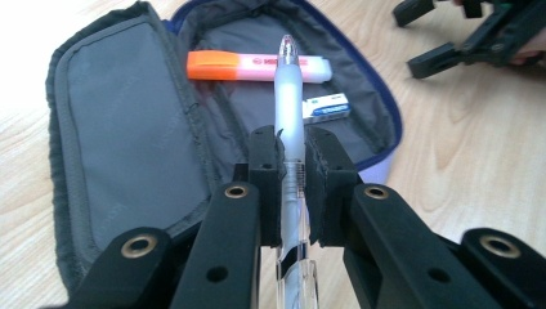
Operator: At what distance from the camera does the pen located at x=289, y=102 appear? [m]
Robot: I'd estimate 0.102 metres.
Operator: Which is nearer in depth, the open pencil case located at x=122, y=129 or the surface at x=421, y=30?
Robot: The open pencil case located at x=122, y=129 is the nearer one.
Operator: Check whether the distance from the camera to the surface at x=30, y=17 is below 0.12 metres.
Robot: no
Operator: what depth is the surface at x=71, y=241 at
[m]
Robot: I'd say 0.164 metres.
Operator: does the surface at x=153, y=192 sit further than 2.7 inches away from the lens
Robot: yes
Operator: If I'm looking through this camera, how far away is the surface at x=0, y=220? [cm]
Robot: Depth: 17.7 centimetres.
